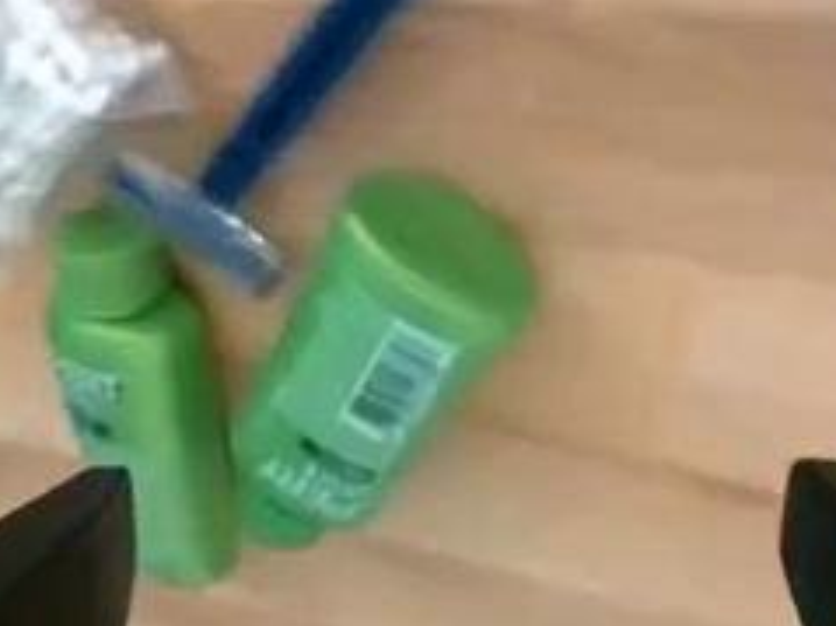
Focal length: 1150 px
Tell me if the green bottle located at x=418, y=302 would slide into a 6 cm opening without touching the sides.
Yes.

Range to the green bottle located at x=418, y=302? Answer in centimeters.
18.2 cm.

